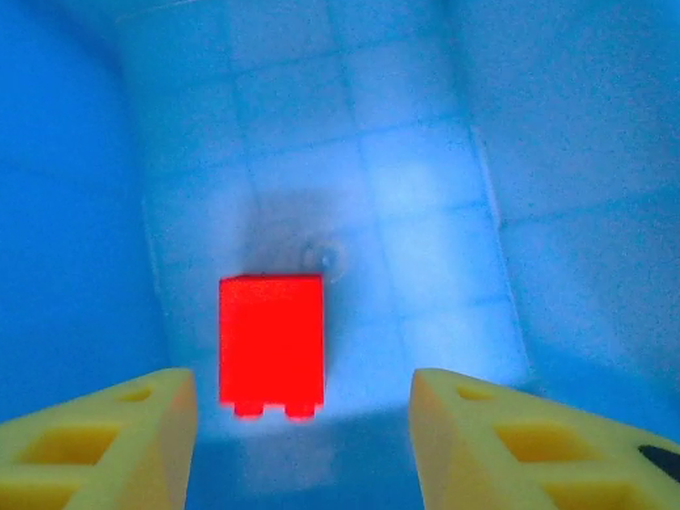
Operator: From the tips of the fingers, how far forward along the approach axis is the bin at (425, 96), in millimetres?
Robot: ~120 mm
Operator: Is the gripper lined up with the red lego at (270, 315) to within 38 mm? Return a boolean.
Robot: true
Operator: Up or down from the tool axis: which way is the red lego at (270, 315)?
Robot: down
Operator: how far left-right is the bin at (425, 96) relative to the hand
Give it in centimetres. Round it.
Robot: 5 cm to the right
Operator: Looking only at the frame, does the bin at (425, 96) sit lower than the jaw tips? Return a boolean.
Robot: false
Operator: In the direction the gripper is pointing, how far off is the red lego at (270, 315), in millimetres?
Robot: ~55 mm
